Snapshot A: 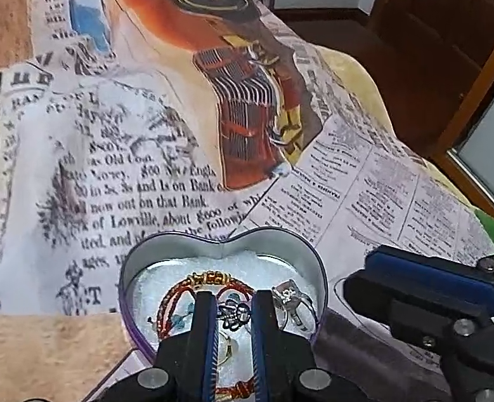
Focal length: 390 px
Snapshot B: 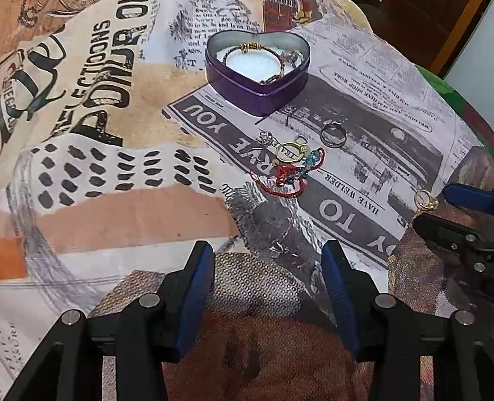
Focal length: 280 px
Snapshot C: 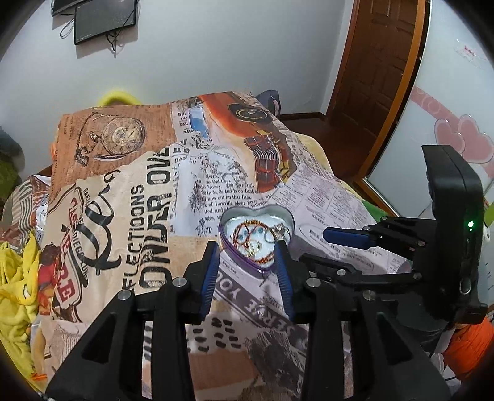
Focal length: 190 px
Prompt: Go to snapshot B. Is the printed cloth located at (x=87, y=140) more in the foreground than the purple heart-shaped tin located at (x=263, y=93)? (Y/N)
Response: Y

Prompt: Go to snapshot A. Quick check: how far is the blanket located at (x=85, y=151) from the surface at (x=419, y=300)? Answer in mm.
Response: 198

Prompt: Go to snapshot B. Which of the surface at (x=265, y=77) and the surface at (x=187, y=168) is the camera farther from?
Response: surface at (x=265, y=77)

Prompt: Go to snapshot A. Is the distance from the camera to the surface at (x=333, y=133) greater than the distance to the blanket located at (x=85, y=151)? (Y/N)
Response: Y

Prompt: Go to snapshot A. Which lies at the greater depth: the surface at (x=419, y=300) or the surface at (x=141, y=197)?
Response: surface at (x=141, y=197)

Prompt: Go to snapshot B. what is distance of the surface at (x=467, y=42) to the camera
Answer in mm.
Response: 737

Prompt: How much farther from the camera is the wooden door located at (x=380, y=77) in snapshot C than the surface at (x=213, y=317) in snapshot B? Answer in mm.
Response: 1016

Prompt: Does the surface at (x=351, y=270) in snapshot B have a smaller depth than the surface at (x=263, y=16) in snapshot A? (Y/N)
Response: Y

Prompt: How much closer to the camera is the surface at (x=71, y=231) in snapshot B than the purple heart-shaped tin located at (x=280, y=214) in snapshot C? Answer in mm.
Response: 139

